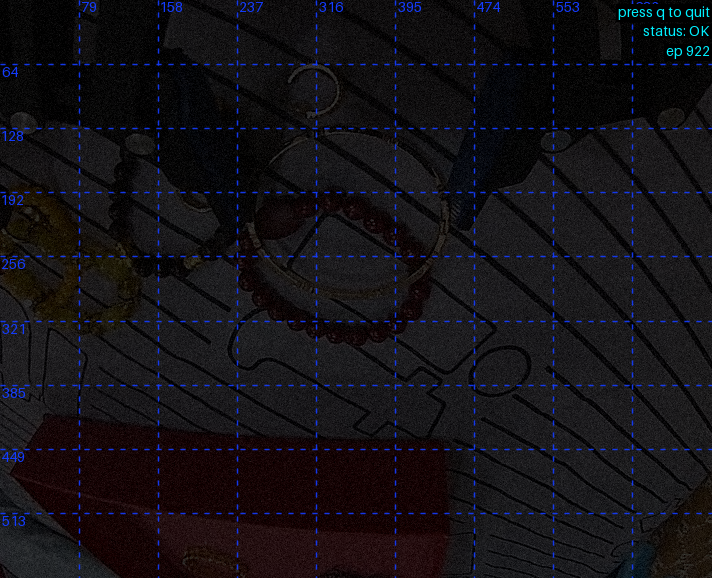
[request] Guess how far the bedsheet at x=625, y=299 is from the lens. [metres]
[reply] It's about 0.14 m away.
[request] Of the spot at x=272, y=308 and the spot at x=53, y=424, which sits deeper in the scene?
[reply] The spot at x=53, y=424 is further.
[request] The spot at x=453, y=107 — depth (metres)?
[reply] Maybe 0.11 m.
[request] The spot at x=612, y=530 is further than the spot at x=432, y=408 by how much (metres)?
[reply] My estimate is 0.05 m.
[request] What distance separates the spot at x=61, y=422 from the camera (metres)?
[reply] 0.20 m, roughly.
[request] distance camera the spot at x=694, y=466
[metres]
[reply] The spot at x=694, y=466 sits about 0.18 m away.
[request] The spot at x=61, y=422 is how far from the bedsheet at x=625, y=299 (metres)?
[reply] It's about 0.30 m.
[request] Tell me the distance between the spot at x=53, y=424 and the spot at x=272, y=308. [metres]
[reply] Just about 0.18 m.
